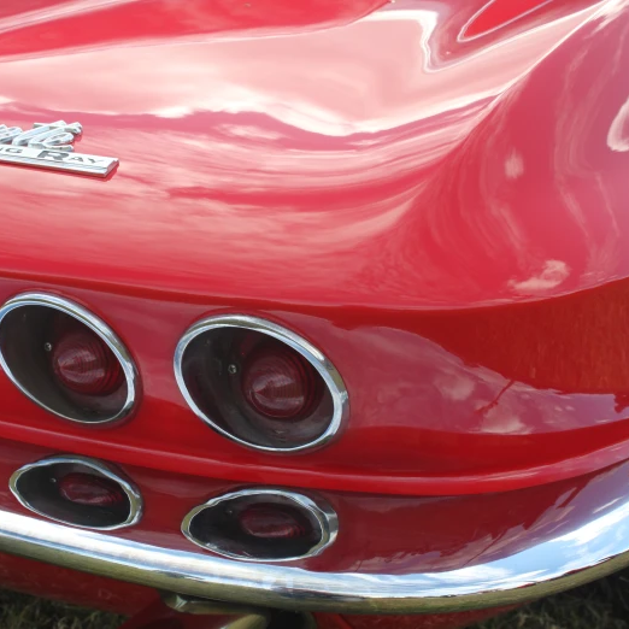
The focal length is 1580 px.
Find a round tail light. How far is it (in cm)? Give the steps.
Location: (260, 383)
Edges: (178, 345), (342, 422)
Apparent span = √((342 − 178)² + (422 − 345)²) = 181 px
True span ≈ 13.9 cm
Depth = focal length × true span / apparent span = 1580 × 13.9 / 181 = 121.3 cm
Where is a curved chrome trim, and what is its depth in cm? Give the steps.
Location: (289, 341)
Edges: (182, 336), (348, 407)
Apparent span = √((348 − 182)² + (407 − 336)²) = 181 px
True span ≈ 13.4 cm
Depth = focal length × true span / apparent span = 1580 × 13.4 / 181 = 117.0 cm
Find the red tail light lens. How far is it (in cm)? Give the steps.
Location: (278, 383)
Edges: (248, 359), (311, 407)
Apparent span = √((311 − 248)² + (407 − 359)²) = 79 px
True span ≈ 6.0 cm
Depth = focal length × true span / apparent span = 1580 × 6.0 / 79 = 120.0 cm
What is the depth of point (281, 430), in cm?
122.2
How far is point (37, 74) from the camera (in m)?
1.431
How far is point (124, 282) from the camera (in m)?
1.203
